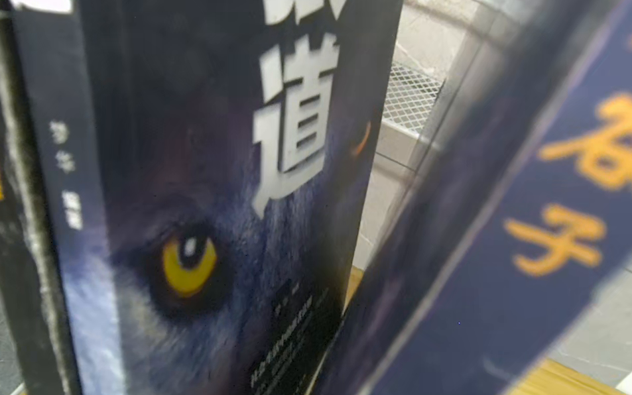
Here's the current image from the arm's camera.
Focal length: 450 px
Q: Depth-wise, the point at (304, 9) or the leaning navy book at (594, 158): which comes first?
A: leaning navy book at (594, 158)
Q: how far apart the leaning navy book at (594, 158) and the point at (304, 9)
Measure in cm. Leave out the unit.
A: 8.6
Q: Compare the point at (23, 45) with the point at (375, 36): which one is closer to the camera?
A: point at (23, 45)
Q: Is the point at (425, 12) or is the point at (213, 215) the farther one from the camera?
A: point at (425, 12)
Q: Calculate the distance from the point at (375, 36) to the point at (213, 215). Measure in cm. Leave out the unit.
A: 10.2
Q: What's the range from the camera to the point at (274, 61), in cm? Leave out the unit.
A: 11.1
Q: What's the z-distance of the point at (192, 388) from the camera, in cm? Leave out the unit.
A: 11.0
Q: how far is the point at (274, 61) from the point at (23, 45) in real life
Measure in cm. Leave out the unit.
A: 5.8
